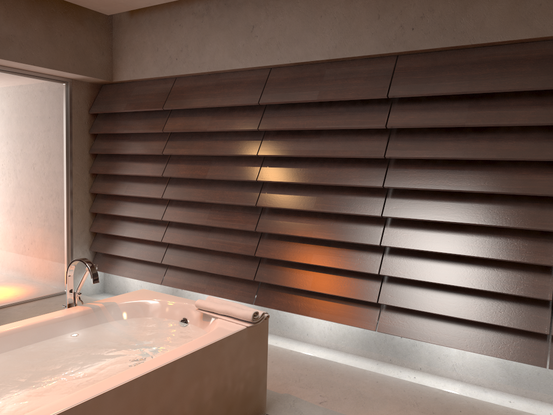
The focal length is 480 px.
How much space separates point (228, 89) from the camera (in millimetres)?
3763

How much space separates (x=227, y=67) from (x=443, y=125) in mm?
1765

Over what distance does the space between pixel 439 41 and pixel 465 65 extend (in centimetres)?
22

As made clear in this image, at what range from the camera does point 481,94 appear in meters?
2.82

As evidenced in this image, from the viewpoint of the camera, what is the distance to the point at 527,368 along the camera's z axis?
9.31ft

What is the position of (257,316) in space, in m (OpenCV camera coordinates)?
(-0.09, 0.52, 2.27)

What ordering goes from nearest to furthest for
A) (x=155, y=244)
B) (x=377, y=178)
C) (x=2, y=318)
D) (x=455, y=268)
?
(x=455, y=268) < (x=377, y=178) < (x=2, y=318) < (x=155, y=244)

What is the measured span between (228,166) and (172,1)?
1511mm

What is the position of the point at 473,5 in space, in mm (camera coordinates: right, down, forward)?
(1149, -1174, 2788)

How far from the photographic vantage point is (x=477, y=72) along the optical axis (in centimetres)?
279

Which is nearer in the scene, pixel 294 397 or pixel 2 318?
pixel 294 397

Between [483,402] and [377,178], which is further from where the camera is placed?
[377,178]

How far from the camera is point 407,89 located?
9.70ft

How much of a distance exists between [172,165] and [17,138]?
1.31m

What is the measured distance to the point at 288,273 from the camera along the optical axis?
353 cm

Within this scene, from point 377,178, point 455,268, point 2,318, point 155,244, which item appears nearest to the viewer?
point 455,268

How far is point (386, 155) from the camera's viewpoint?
3.04m

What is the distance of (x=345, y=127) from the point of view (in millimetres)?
3174

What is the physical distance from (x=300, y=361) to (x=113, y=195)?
2.53 meters

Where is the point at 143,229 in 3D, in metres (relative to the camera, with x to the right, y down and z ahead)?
(-1.20, 0.20, 4.32)

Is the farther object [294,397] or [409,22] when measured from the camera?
[409,22]

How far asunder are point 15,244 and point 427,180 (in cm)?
340

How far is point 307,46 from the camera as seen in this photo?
3379mm
